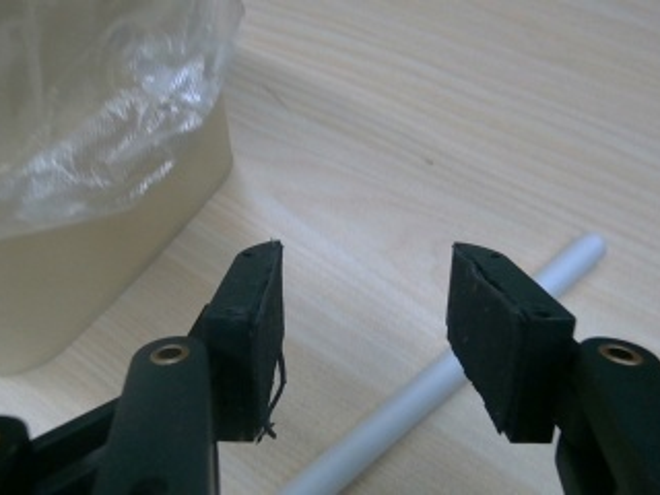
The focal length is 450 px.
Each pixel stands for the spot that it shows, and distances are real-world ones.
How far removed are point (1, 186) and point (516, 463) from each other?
0.172 m

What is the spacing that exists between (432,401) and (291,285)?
0.070 metres

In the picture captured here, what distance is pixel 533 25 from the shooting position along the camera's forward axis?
28.2 centimetres

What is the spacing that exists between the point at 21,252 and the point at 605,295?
0.691ft

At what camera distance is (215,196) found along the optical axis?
0.206 metres

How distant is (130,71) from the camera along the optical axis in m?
0.122

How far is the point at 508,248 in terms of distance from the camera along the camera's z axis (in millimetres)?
195

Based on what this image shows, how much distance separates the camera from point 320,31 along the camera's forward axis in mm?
273

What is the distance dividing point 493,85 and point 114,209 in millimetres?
216

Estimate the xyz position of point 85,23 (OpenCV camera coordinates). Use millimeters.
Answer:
(-58, -53, 106)

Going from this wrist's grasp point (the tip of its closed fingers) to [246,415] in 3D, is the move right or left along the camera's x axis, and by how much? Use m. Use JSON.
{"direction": "left", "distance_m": 0.022}

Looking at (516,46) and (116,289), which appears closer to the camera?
(116,289)

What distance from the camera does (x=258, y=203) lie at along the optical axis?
0.673 ft

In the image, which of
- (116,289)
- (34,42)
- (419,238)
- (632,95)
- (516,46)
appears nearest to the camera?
(34,42)

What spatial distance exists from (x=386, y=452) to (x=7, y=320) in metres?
0.129

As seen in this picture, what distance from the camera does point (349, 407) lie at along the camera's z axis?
16.0 centimetres

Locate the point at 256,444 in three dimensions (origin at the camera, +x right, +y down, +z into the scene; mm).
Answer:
(-25, 67, 153)

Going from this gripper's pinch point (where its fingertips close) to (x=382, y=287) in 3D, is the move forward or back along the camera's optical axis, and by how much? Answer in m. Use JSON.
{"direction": "forward", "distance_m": 0.072}

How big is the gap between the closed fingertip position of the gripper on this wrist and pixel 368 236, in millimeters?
86

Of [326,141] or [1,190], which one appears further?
[326,141]

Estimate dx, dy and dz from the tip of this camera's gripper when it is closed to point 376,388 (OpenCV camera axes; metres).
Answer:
(0.009, 0.045, 0.051)

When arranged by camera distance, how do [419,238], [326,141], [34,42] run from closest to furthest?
[34,42] → [419,238] → [326,141]

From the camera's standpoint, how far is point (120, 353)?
0.550 ft

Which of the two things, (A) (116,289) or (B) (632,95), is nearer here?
(A) (116,289)

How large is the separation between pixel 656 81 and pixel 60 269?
314mm

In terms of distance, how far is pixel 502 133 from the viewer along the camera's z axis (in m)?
0.231

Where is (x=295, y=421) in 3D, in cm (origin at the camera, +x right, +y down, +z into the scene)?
(-1.2, 6.1, 15.7)
